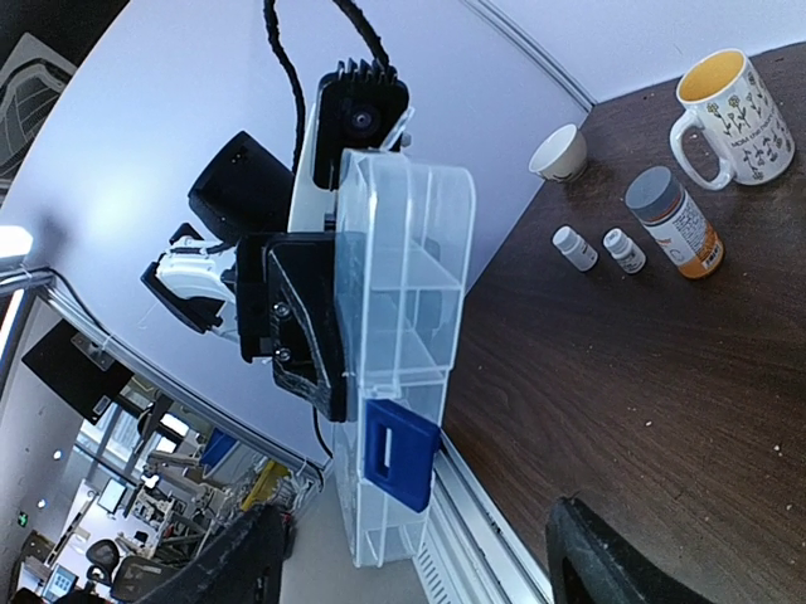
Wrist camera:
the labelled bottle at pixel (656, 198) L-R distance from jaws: 8.0 inches to the right
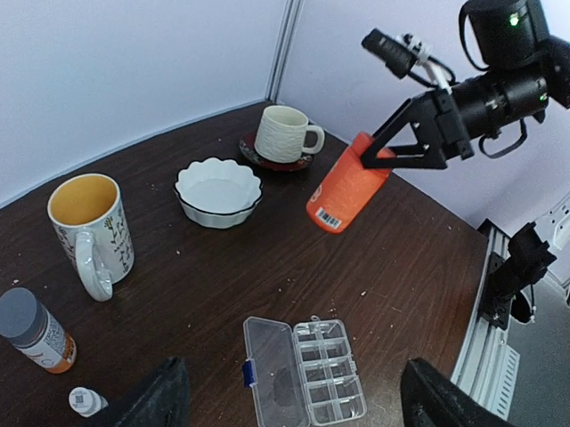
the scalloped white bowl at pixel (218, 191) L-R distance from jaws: 5.1 inches to the left
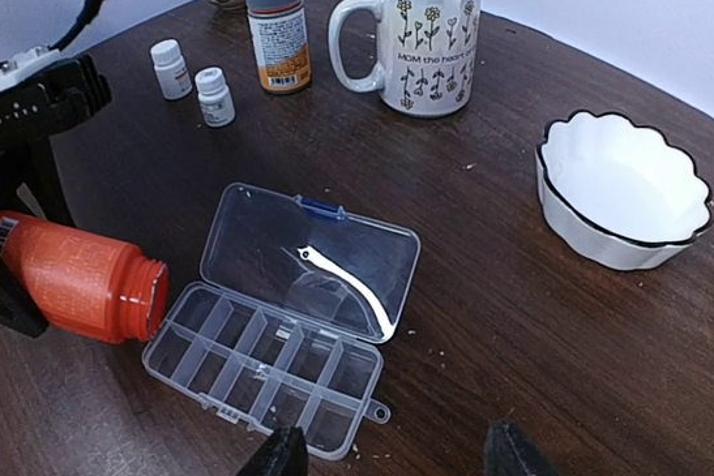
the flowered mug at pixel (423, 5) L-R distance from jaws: 0.9 inches to the right
